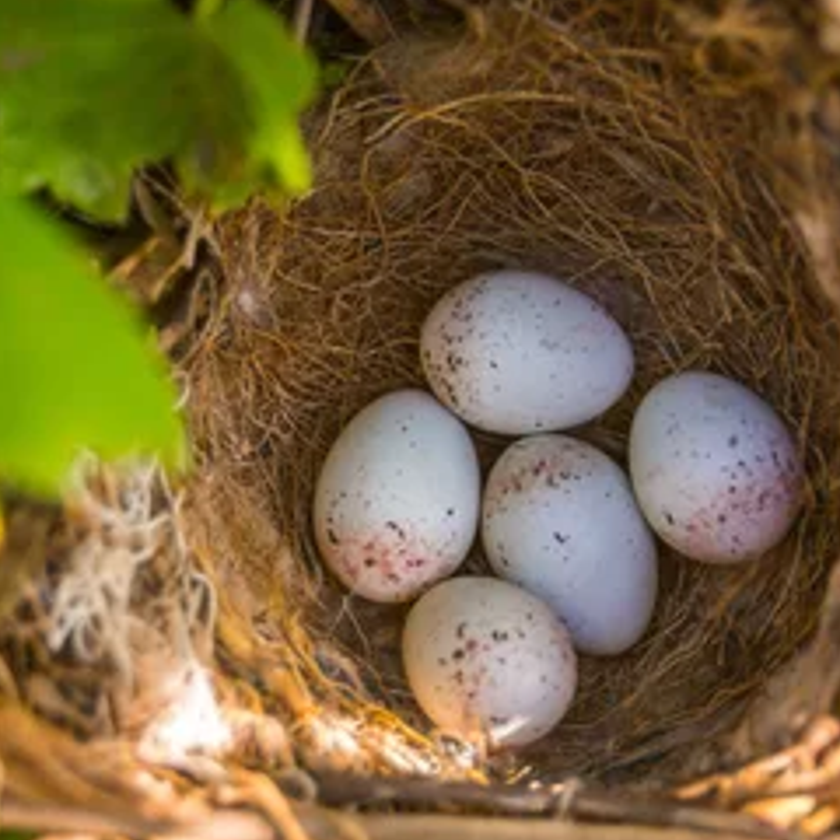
If you measured from the camera, how much farther would the white egg at [397, 498] be than the spot at [155, 106]?
A. 7.0 cm
B. 30.3 cm
C. 14.6 cm
D. 62.9 cm
A
Calculate the distance from the white egg at [397, 498] to the green leaf at [124, 85].
A. 15.6 cm
B. 3.9 cm
C. 7.8 cm
D. 31.3 cm
C
is the green leaf at [124, 85] closer than 40 cm to the camera
A. Yes
B. No
A
Which of the spot at [222, 824] and the spot at [719, 484] is the camera farther from?
A. the spot at [719, 484]
B. the spot at [222, 824]
A
From where this photo was taken, how far away is the speckled egg at [523, 355]?
A. 47.6 cm
B. 26.5 cm
B
Would you say the spot at [733, 516] lies more than 47 cm from where the camera is?
A. Yes
B. No
B
